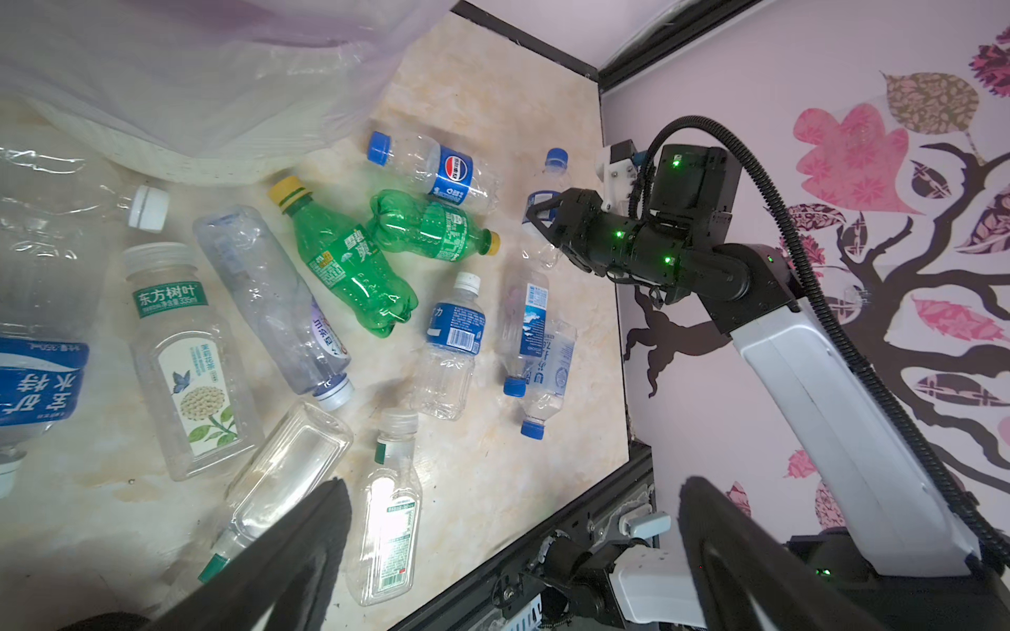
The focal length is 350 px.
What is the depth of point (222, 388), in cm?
26.3
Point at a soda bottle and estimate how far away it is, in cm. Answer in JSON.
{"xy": [338, 251], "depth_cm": 32.1}
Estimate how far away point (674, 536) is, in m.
0.717
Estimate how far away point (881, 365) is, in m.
0.475
